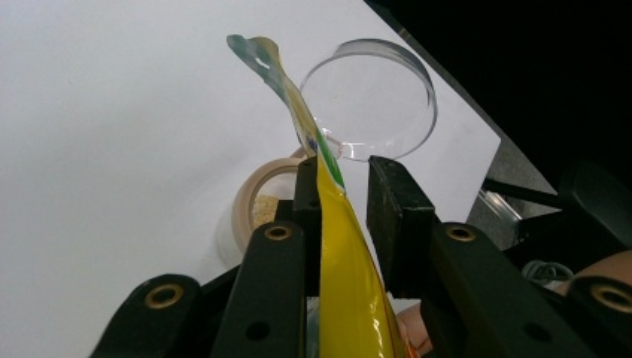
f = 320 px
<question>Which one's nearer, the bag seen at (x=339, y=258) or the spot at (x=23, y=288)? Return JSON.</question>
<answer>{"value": "bag seen at (x=339, y=258)"}</answer>
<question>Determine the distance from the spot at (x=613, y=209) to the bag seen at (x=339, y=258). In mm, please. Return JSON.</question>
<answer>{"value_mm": 424}</answer>
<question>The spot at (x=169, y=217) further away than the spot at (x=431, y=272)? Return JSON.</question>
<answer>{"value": true}</answer>
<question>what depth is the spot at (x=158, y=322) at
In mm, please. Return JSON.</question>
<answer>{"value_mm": 53}</answer>
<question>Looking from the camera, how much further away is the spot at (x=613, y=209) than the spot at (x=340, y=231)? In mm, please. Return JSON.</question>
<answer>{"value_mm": 271}</answer>
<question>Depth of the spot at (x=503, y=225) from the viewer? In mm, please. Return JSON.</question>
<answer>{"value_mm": 1387}</answer>
